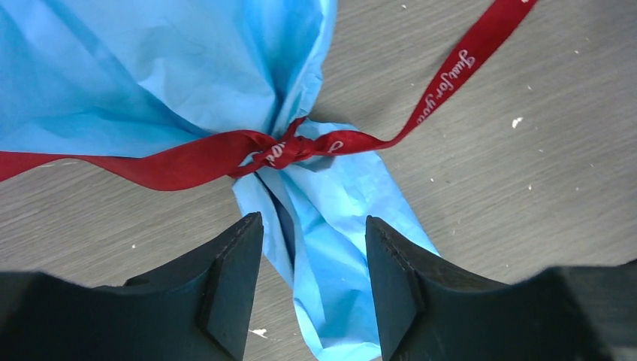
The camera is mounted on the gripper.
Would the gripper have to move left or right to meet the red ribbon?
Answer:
Left
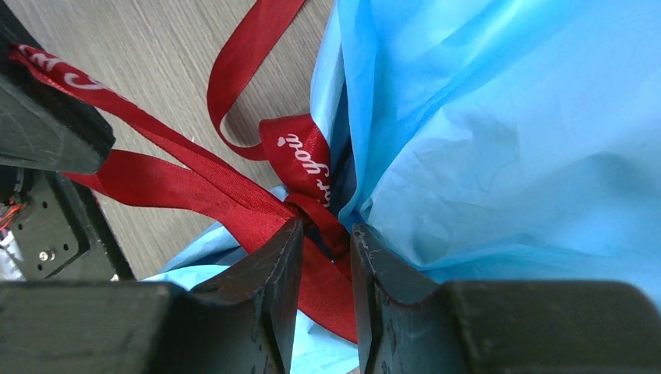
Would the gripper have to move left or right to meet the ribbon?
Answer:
Left
